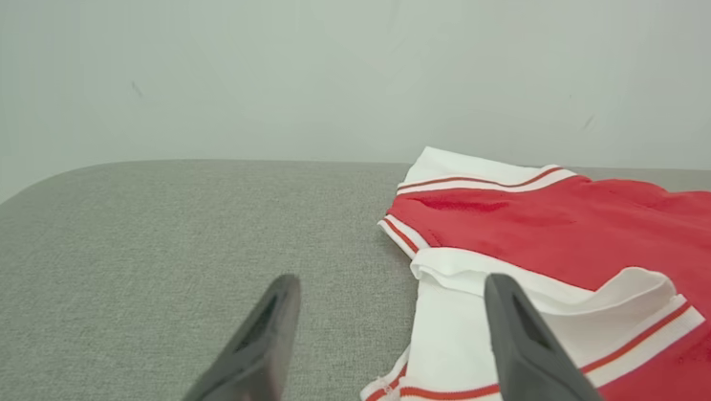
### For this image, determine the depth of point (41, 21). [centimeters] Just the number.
57.2

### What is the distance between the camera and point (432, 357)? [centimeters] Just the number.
19.6

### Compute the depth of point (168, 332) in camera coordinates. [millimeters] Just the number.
244

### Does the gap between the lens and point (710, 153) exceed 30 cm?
Yes.

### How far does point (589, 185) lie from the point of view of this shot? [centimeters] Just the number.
35.7

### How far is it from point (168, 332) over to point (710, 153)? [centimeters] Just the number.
71.4

